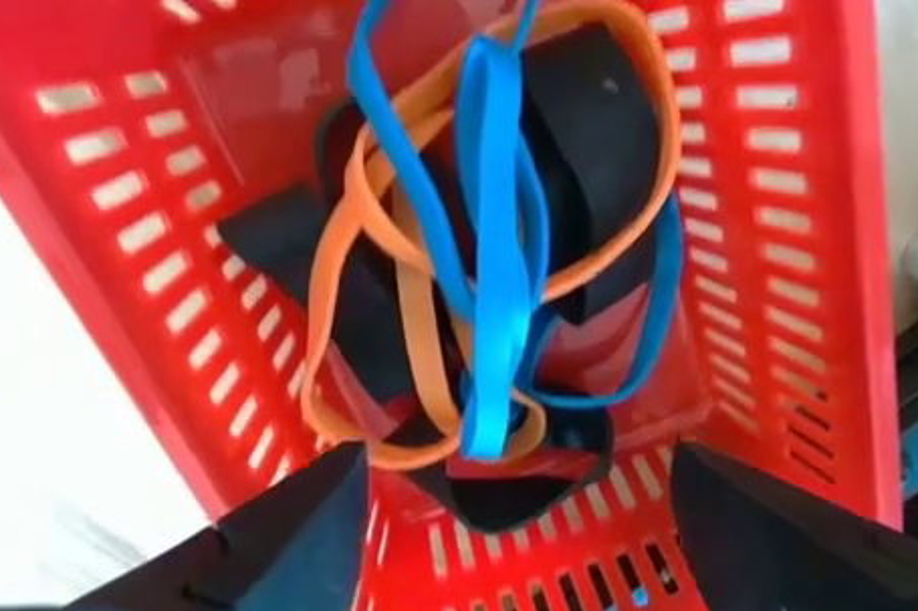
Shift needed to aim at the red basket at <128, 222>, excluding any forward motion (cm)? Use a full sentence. The horizontal and vertical correction to target the red basket at <128, 222> is 6.2 cm left and 4.0 cm up.
